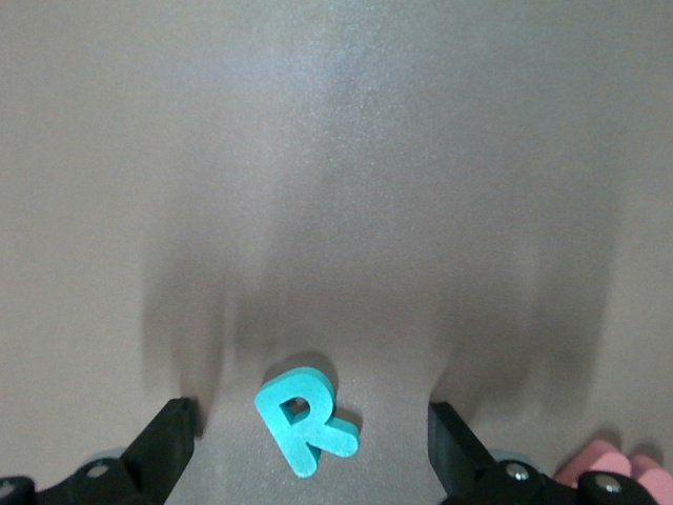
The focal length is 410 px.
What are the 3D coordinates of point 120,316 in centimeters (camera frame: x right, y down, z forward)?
(-8.1, 2.3, 15.1)

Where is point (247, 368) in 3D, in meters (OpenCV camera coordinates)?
(-0.033, 0.042, 0.148)

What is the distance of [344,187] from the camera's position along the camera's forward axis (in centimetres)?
13.9

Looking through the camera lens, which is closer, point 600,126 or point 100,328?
point 600,126

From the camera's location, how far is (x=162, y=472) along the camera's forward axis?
12.3 cm

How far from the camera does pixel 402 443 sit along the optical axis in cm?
14.6

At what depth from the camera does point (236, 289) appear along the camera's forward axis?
0.478ft

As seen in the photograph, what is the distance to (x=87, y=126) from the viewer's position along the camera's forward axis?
146 millimetres

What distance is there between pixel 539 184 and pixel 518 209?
0.011 meters

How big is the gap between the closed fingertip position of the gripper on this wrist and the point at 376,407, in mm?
31

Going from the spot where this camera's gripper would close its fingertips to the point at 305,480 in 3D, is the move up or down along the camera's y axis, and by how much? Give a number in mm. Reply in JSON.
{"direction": "down", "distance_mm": 24}

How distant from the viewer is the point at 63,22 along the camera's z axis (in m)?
0.144

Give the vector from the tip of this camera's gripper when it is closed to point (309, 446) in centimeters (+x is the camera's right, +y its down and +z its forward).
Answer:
(0.1, 0.7, -2.3)

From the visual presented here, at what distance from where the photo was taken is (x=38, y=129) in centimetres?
14.8

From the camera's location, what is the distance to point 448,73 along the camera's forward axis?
0.133 m

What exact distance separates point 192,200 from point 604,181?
0.139 m

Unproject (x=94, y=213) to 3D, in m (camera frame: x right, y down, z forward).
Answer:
(-0.090, -0.015, 0.148)

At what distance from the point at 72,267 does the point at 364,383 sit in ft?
0.382

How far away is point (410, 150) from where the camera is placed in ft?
0.448

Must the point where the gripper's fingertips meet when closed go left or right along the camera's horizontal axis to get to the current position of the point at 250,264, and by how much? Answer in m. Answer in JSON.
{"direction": "left", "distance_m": 0.020}

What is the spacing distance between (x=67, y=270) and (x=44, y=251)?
0.038 feet

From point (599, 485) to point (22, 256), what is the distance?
0.196m

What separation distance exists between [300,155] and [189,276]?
5.9 centimetres
